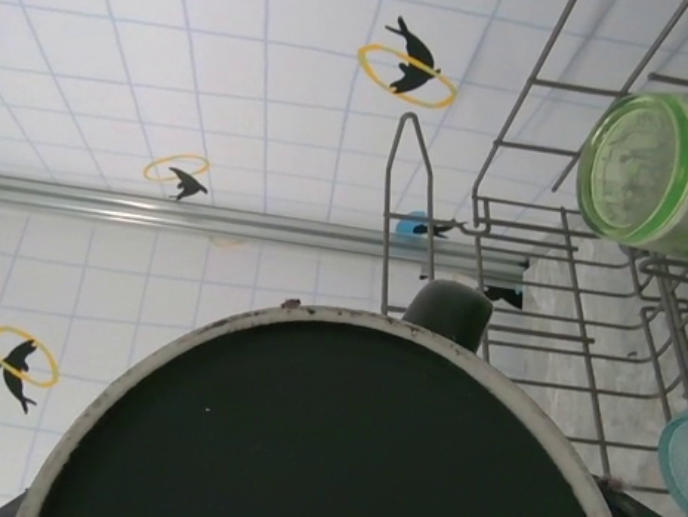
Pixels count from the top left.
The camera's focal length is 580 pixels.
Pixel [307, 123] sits 24.9 in from the camera.
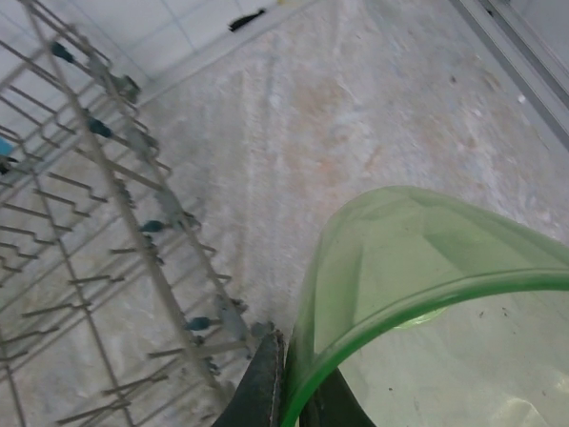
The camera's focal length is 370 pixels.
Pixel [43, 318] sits 16.6 in from the camera.
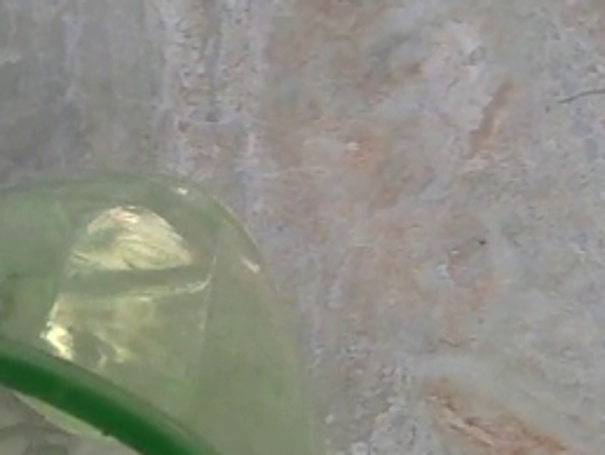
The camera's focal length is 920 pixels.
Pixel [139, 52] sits 15.2 in from the camera.
